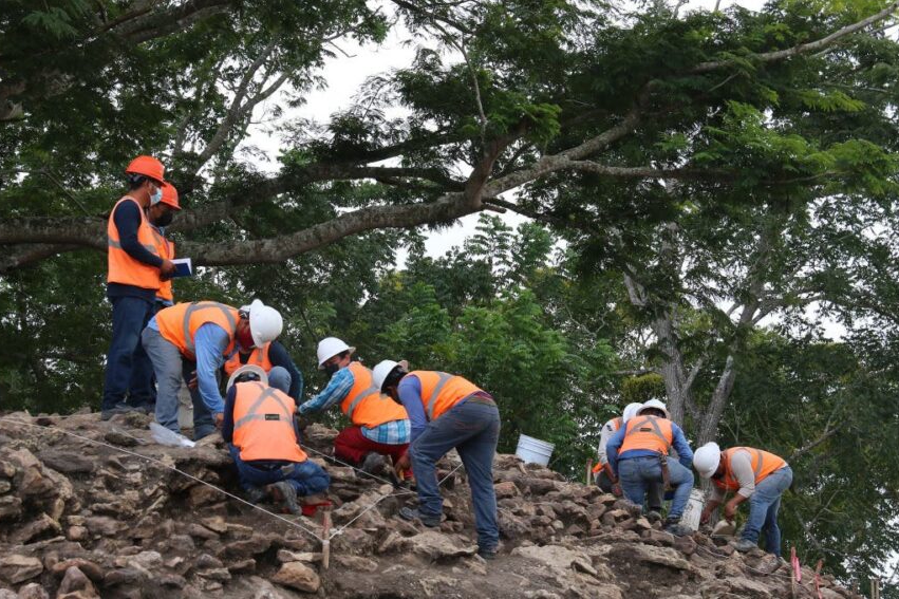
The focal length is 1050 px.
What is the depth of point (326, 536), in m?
6.523
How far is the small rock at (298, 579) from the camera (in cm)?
615.2
